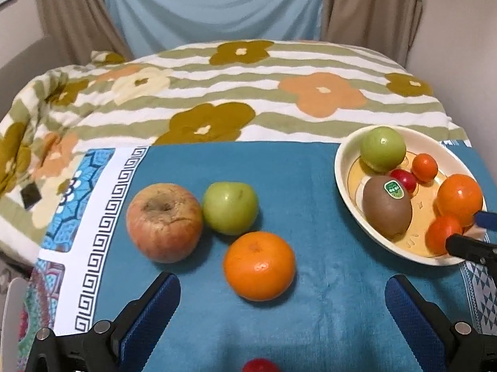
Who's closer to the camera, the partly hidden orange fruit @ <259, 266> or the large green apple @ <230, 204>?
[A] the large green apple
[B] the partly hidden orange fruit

B

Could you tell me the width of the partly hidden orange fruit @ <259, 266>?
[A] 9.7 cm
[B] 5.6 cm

B

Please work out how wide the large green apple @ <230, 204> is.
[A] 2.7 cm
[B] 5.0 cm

B

